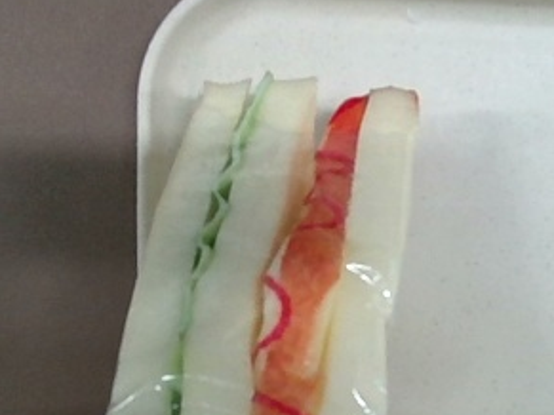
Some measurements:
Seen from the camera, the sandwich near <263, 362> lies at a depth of 0.117 m.
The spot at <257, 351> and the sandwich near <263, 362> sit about 0.002 m from each other.
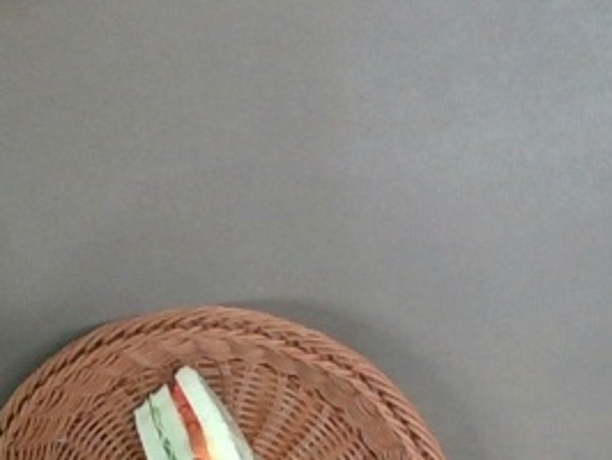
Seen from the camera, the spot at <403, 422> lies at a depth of 0.498 m.
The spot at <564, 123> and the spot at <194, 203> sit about 0.226 m from each other.
